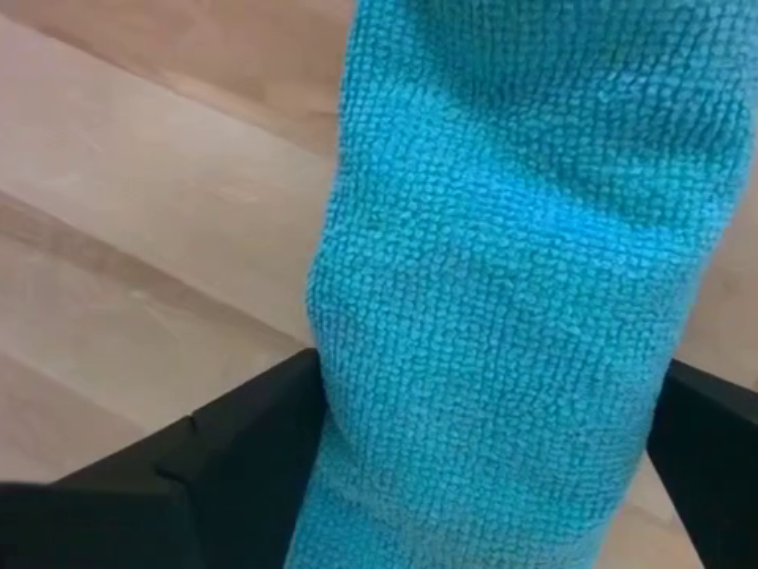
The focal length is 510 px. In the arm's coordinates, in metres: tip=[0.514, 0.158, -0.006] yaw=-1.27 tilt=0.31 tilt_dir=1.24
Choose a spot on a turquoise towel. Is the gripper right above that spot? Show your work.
Turquoise towel: pixel (550, 116)
Spot straight below the gripper: (496, 373)
Gap right in the image ≈ 0.011 m
Gap up in the image ≈ 0.050 m
Image right, in the arm's axes = (cos(yaw), sin(yaw)) = (cos(-1.27), sin(-1.27)) = (0.296, -0.955)
Image up, in the arm's axes = (-sin(yaw), cos(yaw)) = (0.955, 0.296)
Move = gap right * image right + gap up * image up = 0.011 * (0.296, -0.955) + 0.050 * (0.955, 0.296) = (0.051, 0.004) m
Goal = tip + move = (0.514, 0.158) + (0.051, 0.004) = (0.565, 0.162) m
Distance to move = sqrt(0.051^2 + 0.004^2) = 0.051 m
Lined up (within 0.02 m)? 0.051 >= 0.02, so no
